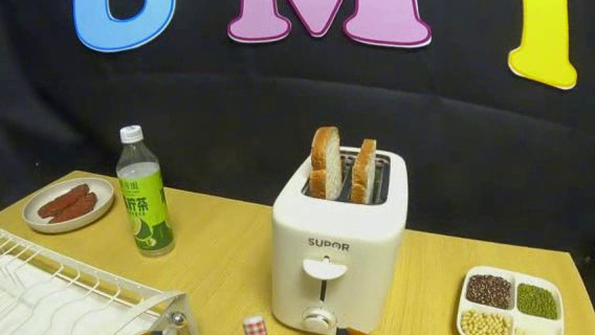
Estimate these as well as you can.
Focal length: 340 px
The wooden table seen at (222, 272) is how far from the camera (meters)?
The wooden table seen at (222, 272) has a depth from the camera of 0.428m.
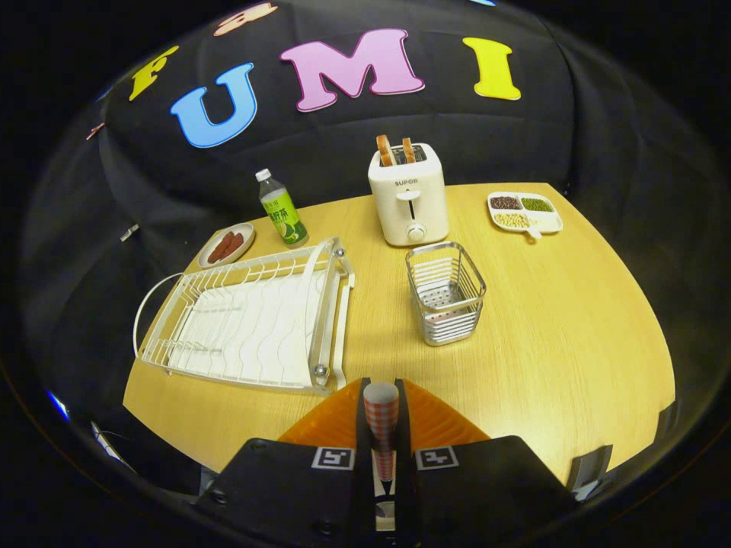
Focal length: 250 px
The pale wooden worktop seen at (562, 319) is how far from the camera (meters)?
The pale wooden worktop seen at (562, 319) has a depth from the camera of 0.252m.
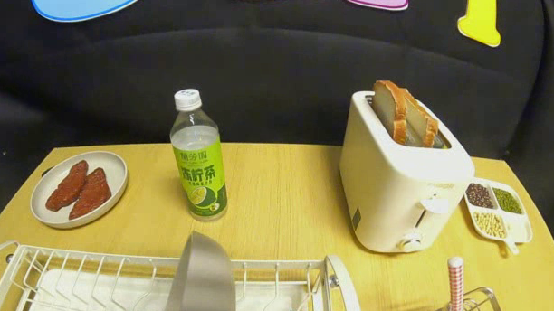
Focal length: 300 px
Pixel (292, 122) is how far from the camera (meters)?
Pixel (292, 122) has a depth from the camera of 0.638m.
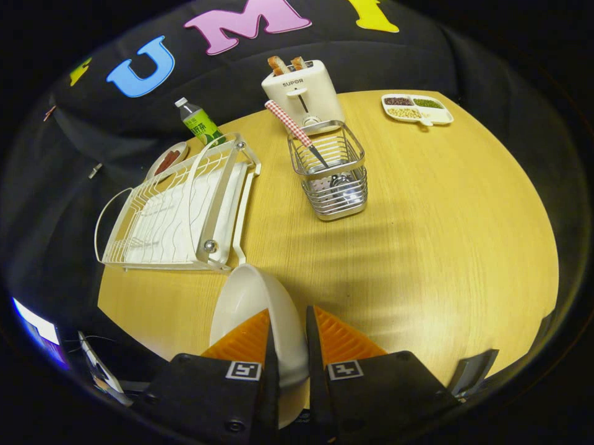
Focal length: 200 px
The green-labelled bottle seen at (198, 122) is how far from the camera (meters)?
The green-labelled bottle seen at (198, 122) has a depth from the camera of 0.393m.
